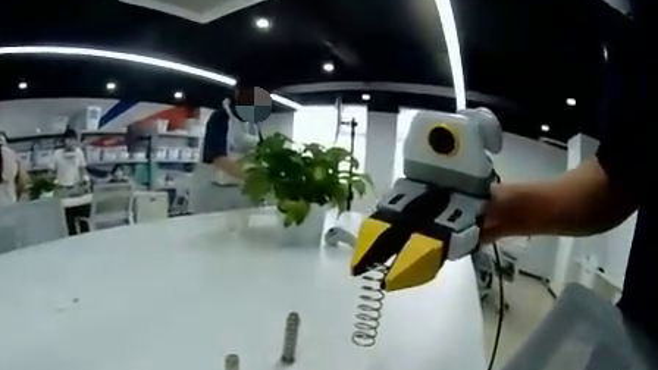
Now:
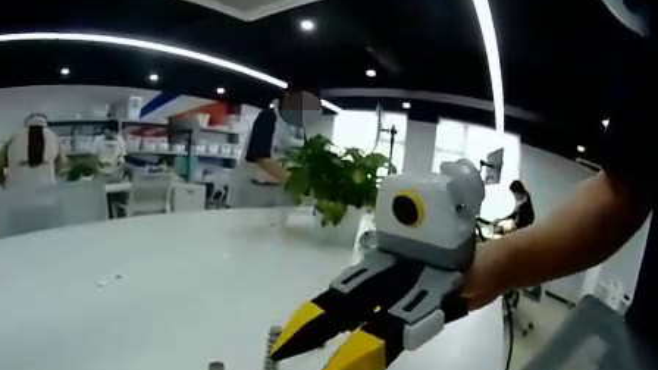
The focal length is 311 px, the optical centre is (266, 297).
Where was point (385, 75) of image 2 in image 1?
[343, 69]
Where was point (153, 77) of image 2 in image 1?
[110, 85]
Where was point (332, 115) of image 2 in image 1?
[291, 112]
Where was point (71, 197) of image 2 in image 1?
[33, 215]
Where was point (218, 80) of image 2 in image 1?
[174, 84]
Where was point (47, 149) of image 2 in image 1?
[6, 167]
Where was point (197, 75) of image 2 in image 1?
[153, 81]
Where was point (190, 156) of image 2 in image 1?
[150, 163]
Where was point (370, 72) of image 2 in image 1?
[328, 67]
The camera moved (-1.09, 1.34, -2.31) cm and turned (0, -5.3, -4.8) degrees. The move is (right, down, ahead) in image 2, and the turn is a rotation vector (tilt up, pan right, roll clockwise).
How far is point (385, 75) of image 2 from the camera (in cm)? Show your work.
Same point in image 1: (343, 69)
Lens distortion: too large to triangulate
Depth ~ 361.8 cm
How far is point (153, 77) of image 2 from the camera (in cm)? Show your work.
Same point in image 1: (110, 85)
Lens distortion: too large to triangulate
Depth ~ 368.3 cm
